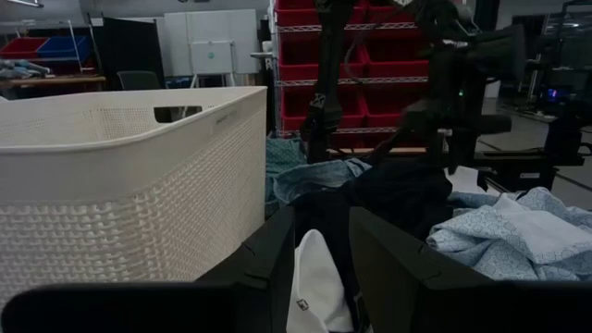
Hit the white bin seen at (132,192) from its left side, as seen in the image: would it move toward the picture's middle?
Yes
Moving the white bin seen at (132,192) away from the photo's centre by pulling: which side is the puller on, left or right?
Left
